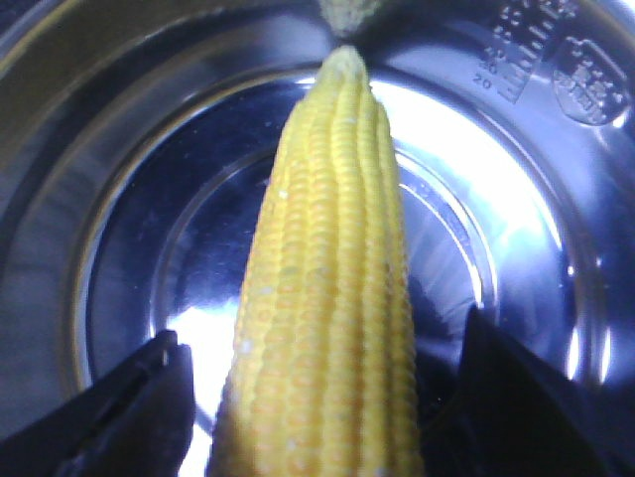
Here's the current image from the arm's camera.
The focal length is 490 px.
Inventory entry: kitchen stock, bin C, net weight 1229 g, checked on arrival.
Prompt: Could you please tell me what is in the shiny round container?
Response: An ear of corn

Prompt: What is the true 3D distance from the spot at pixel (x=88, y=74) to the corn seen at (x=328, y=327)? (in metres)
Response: 0.120

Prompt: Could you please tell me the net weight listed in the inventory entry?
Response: 1229 g

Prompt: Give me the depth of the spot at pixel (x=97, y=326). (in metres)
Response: 0.178

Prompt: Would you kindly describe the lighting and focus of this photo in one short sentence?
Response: The image is slightly soft, with bright reflections and a bluish tint.

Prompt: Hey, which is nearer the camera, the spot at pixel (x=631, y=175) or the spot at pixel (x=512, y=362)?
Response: spot at pixel (x=512, y=362)

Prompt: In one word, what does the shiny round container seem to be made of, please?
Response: Metal

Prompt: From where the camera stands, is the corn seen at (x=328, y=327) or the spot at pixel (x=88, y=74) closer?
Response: corn seen at (x=328, y=327)

